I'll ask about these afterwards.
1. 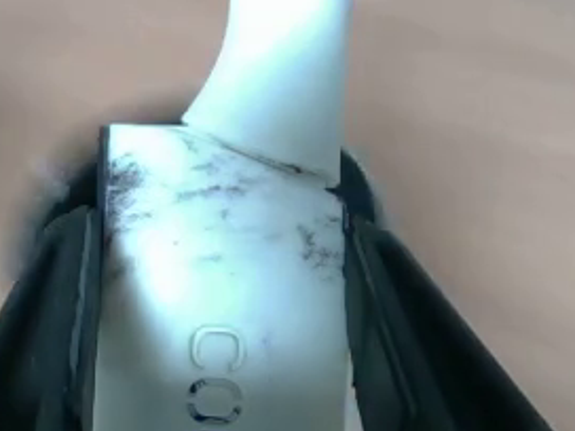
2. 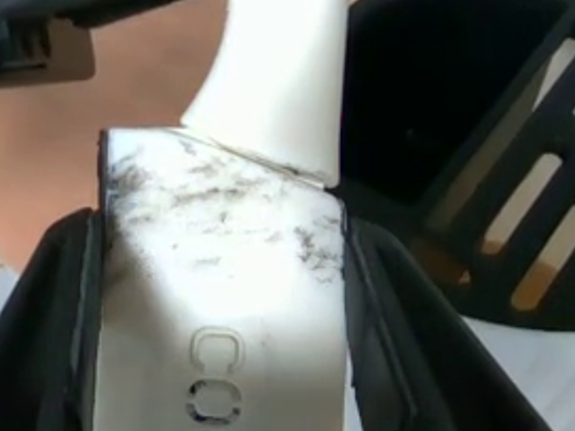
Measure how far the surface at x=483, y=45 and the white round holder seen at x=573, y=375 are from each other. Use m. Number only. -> 0.12
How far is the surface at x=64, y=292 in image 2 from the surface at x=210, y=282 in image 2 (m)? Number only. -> 0.03
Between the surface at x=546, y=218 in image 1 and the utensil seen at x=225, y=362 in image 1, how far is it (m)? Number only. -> 0.43
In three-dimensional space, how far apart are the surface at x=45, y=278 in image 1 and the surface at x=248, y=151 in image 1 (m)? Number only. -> 0.05
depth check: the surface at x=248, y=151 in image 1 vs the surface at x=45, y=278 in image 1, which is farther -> surface at x=248, y=151 in image 1
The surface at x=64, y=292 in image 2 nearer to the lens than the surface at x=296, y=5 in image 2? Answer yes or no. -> yes
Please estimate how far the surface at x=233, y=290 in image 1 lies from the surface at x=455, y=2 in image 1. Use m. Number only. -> 0.60
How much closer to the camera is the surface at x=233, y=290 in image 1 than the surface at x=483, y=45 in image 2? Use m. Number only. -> 0.13
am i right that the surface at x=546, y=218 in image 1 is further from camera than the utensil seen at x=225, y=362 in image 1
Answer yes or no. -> yes
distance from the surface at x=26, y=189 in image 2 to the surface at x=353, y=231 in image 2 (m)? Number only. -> 0.41
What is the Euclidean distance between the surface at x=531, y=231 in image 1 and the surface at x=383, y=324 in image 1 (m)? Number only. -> 0.42
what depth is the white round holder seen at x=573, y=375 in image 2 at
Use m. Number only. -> 0.19
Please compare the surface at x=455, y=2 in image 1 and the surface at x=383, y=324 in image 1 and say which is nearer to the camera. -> surface at x=383, y=324 in image 1
